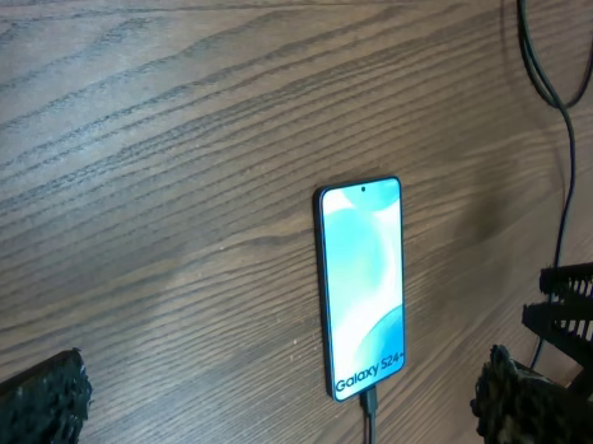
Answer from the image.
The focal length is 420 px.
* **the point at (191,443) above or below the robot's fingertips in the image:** below
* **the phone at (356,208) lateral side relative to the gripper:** right
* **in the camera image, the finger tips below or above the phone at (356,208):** below
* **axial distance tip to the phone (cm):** 18.9
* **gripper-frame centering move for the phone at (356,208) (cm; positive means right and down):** 4.5, 3.9
